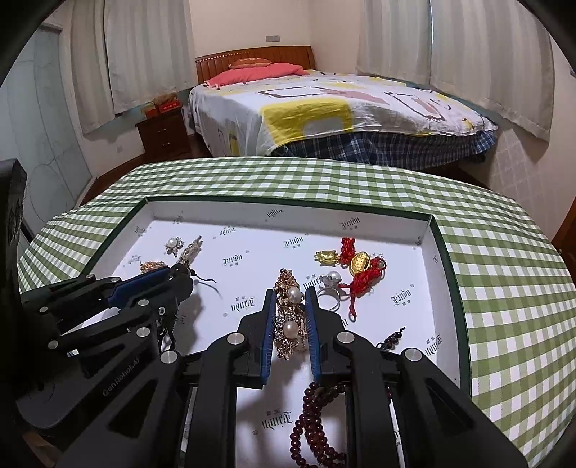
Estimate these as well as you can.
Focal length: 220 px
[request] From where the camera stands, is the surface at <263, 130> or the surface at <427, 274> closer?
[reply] The surface at <427, 274>
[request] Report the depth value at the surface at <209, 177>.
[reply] ~36.4 centimetres
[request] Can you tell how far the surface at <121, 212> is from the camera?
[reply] ~28.5 centimetres
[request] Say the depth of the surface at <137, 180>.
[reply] ~41.2 centimetres
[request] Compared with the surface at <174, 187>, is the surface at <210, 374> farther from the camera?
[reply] No
